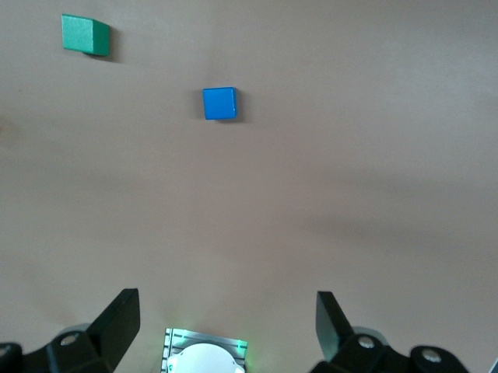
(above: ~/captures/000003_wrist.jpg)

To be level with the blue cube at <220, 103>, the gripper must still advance 349 mm.
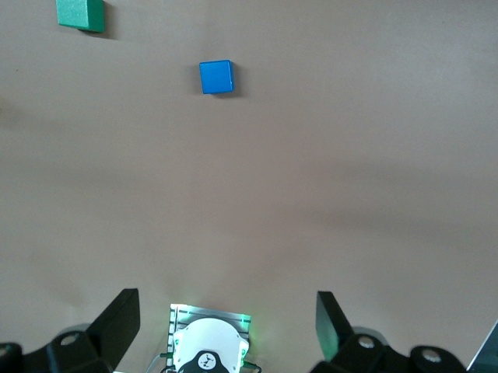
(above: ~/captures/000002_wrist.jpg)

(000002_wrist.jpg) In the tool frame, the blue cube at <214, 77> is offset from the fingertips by 45 mm to the left, 202 mm up and 357 mm forward.
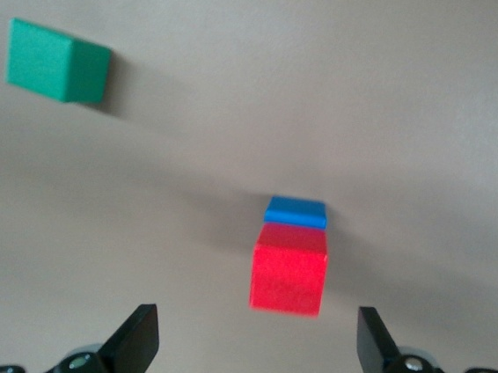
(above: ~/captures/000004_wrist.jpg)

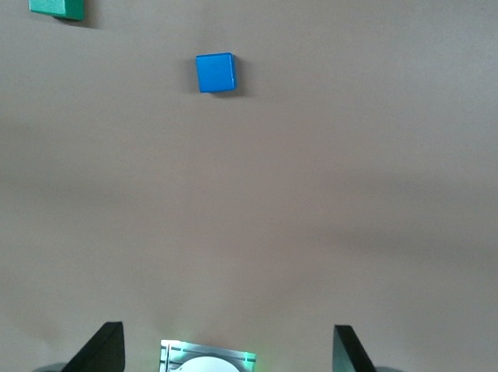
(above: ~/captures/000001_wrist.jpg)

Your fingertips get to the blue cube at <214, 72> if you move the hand 44 mm to the left, 202 mm up and 359 mm forward.
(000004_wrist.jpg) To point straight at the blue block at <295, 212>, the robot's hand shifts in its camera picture up.
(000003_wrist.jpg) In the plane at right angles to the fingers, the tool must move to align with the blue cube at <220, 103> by 37 mm to the left and 158 mm up.
